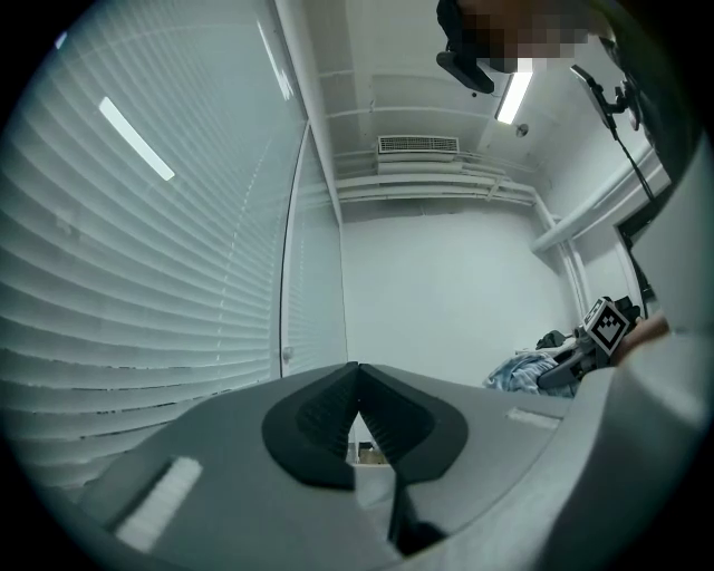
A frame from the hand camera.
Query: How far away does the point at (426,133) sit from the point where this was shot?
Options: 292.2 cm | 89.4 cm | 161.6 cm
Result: 161.6 cm
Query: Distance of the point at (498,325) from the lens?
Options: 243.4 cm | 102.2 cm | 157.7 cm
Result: 157.7 cm
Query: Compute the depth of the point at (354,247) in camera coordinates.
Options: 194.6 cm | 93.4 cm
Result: 194.6 cm
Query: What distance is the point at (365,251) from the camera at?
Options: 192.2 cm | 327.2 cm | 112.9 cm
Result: 192.2 cm
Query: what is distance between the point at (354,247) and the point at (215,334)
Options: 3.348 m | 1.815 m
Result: 1.815 m
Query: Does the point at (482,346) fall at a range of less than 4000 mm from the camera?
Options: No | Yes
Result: Yes
